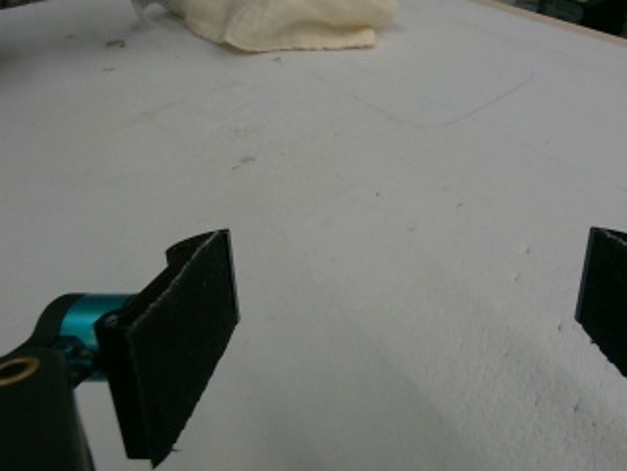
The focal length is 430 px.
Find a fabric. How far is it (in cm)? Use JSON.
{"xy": [259, 24], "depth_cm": 35.5}
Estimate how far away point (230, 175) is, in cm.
24.3
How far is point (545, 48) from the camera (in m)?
0.37
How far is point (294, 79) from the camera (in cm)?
33.0
